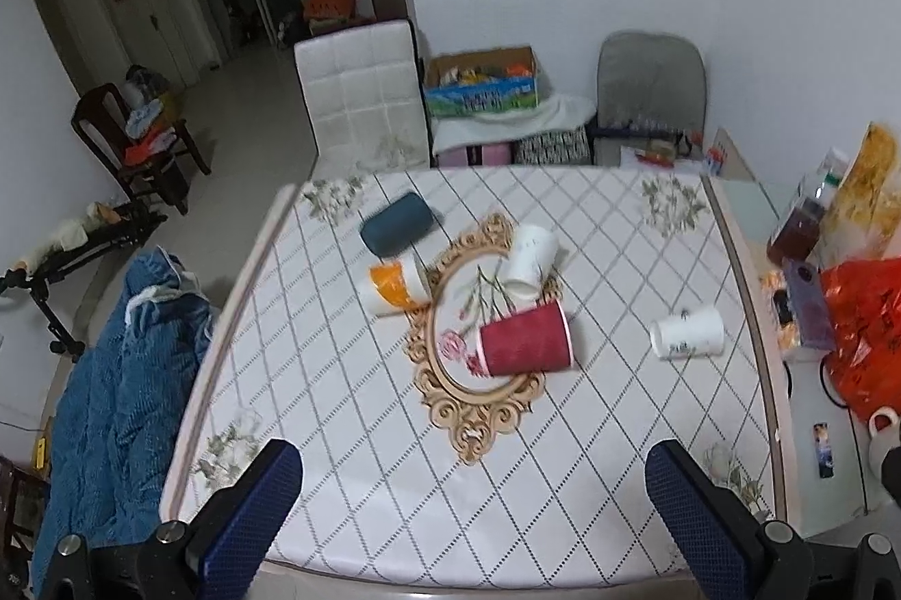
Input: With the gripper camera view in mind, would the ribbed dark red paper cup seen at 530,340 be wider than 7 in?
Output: Nope
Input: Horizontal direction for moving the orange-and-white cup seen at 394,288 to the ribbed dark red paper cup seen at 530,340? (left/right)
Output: Right
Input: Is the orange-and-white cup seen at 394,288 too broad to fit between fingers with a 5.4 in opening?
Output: Nope
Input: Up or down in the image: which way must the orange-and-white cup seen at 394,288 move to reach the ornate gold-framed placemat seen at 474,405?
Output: Down
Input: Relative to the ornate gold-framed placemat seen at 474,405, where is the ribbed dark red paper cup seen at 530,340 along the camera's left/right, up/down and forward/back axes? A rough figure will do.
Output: Right: 3 in, up: 3 in and back: 1 in
